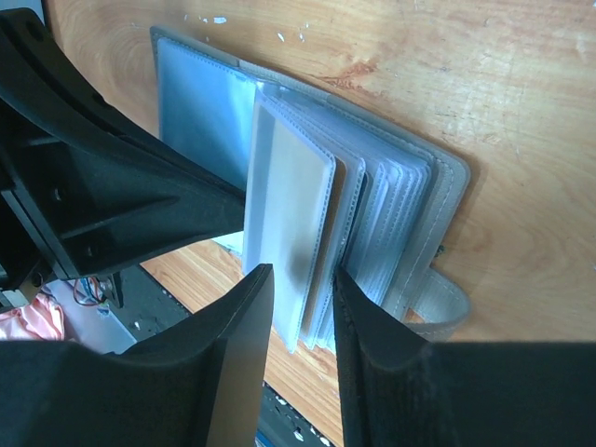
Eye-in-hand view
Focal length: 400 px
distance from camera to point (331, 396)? roughly 21.7 cm
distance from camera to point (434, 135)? roughly 12.2 cm
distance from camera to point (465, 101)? roughly 11.2 cm
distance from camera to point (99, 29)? roughly 25.6 cm
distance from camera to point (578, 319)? roughly 11.0 cm
